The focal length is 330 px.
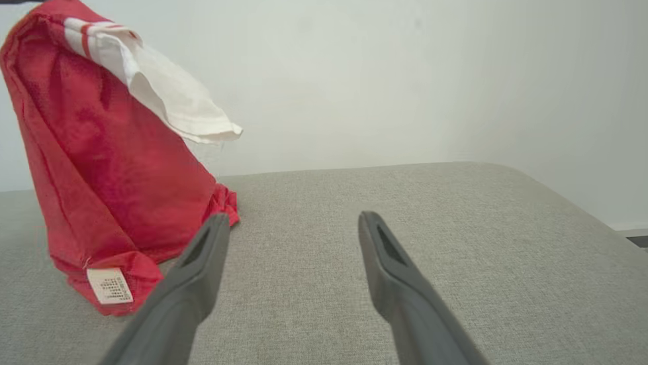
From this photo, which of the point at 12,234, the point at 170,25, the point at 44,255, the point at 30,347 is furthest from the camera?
the point at 170,25

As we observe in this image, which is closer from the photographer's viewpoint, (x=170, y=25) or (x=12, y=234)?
(x=12, y=234)

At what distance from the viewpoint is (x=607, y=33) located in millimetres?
649

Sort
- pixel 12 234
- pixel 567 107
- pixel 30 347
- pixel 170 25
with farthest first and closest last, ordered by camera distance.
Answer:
pixel 567 107
pixel 170 25
pixel 12 234
pixel 30 347

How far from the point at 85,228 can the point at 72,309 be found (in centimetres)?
8.6

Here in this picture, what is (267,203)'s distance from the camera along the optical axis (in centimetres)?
39.8

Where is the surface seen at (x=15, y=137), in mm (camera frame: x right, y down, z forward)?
(-639, -96, 629)

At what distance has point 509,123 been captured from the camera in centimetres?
70.3

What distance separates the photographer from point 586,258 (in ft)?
1.008

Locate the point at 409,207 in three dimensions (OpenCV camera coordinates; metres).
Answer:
(0.100, 0.029, 0.388)

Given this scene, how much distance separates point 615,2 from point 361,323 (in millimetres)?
778

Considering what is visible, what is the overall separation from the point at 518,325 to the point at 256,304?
0.198 metres

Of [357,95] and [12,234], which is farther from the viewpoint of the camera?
[357,95]

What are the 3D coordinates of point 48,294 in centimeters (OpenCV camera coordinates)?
(-24.1, 9.7, 25.6)

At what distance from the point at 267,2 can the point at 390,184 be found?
1.289 feet

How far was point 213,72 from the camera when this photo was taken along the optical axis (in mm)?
621

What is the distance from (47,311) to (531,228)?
466mm

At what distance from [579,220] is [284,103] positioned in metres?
0.503

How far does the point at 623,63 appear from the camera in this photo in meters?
0.672

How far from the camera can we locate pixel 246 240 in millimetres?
322

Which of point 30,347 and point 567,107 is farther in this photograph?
point 567,107

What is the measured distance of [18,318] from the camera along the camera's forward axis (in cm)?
23.3

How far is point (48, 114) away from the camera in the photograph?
0.198 m
